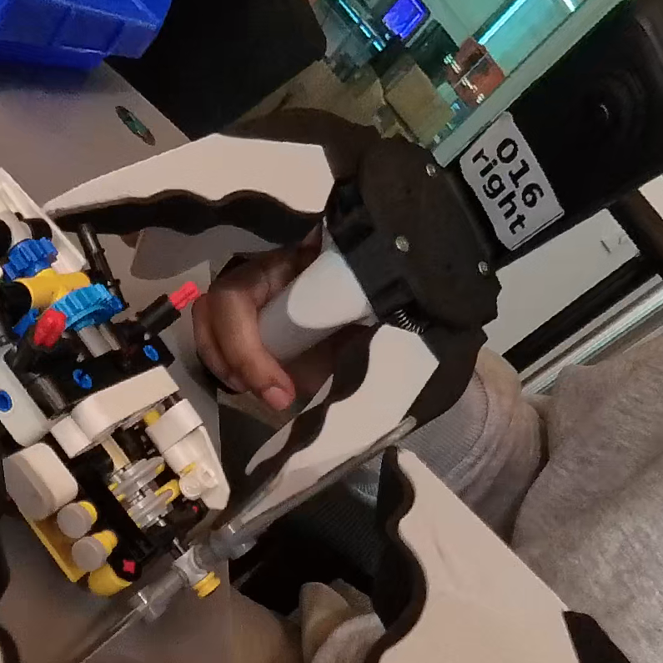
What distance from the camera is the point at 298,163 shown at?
0.237 metres

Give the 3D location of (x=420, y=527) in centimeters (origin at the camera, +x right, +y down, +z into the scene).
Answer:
(1.3, 3.1, 10.4)

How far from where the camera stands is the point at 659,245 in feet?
2.112

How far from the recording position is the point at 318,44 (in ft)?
8.430

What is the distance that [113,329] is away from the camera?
6.52 inches

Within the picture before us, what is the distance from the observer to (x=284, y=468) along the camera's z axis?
18.1 cm

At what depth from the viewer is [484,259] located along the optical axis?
0.914 feet

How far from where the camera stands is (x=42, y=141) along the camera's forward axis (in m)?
0.362

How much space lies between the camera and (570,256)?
3.166 meters

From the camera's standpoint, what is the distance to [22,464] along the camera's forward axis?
0.428ft
